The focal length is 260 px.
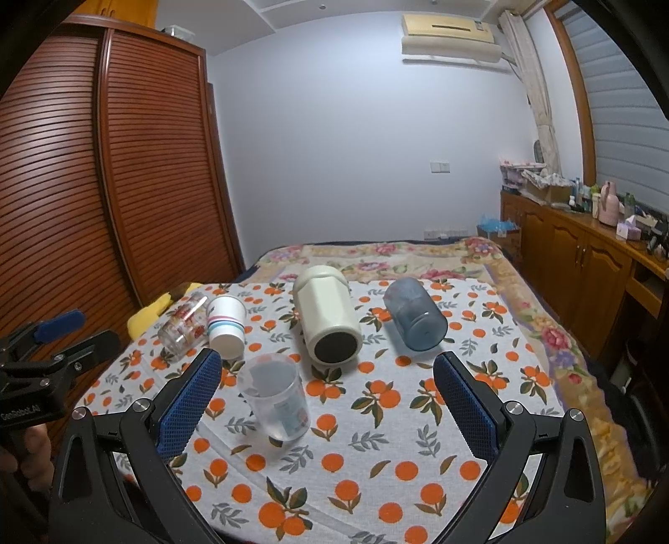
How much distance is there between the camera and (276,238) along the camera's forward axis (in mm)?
2441

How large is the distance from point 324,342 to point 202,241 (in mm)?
1111

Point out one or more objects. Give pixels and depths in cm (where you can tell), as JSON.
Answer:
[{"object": "clear plastic cup", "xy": [275, 402]}, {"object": "cream mug", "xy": [326, 317], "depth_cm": 29.9}, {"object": "striped paper cup", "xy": [226, 324], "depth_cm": 33.6}, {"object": "blue tumbler", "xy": [413, 319], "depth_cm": 30.1}, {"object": "patterned glass", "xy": [184, 326]}]

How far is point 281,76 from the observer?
1.74m

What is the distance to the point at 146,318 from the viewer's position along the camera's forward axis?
59.4 cm

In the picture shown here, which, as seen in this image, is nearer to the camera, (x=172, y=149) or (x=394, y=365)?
(x=394, y=365)

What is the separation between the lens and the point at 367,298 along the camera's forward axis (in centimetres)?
45.7

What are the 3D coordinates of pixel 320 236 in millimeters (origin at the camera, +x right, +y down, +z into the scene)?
(-74, -379, 2355)

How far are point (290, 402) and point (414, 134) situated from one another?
218.6 centimetres

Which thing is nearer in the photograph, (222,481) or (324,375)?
(222,481)

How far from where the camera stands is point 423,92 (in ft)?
5.30

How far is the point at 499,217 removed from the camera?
6.305 feet

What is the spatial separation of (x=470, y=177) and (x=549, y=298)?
1.22 meters

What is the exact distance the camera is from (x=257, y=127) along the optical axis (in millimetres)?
1986

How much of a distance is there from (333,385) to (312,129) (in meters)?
2.16

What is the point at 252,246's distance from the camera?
2.53m

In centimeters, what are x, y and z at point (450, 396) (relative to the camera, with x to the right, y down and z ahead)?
(5.0, 4.9, 8.9)
